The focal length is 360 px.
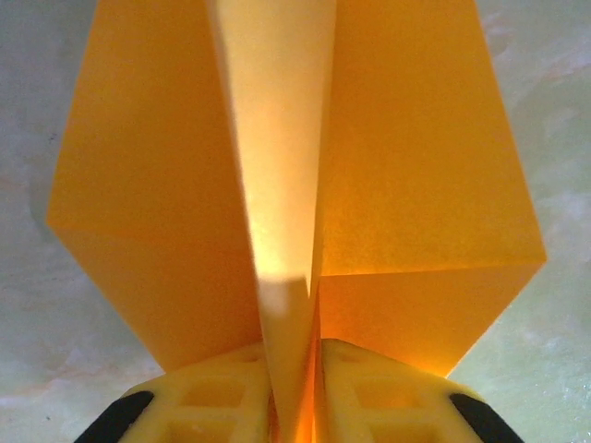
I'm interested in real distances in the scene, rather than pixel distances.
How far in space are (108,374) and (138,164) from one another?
2.57 inches

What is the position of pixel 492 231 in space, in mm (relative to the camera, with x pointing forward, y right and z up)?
(77, 42, -2)

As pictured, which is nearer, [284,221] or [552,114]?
[284,221]

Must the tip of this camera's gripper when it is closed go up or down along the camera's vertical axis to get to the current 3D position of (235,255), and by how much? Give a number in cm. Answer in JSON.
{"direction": "up", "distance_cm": 2.3}

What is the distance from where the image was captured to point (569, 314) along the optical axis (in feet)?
0.364

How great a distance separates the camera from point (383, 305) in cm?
8.2

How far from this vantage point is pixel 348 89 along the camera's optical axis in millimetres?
79

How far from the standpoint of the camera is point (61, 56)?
8.0 cm

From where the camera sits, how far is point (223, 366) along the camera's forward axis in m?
0.074

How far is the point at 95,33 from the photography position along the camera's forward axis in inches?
3.05

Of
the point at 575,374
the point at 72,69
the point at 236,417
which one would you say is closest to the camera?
the point at 236,417

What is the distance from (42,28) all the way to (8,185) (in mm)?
37

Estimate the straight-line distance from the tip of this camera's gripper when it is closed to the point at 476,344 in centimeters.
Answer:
5.8

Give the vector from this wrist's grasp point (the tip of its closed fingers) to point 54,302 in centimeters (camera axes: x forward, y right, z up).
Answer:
(0.0, -6.5, 0.8)

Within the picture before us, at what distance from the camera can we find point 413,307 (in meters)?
0.083

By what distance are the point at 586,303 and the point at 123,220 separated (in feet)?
0.434

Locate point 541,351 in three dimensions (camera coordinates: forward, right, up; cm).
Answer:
(11.4, 7.8, -4.1)

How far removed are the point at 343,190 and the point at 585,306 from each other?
9.3 cm

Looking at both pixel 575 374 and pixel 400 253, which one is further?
pixel 575 374

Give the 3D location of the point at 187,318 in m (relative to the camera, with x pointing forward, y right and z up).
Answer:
(0.087, -0.026, -0.023)

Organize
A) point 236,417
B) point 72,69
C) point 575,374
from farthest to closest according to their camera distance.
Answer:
point 575,374 → point 72,69 → point 236,417

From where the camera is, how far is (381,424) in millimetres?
57

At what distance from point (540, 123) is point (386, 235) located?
0.056m

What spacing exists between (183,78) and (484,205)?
2.77 inches

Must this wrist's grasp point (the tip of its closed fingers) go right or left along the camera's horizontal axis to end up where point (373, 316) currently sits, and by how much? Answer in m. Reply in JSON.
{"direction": "right", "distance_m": 0.017}

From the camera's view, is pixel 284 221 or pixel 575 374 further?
pixel 575 374

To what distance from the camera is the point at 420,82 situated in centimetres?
8.0
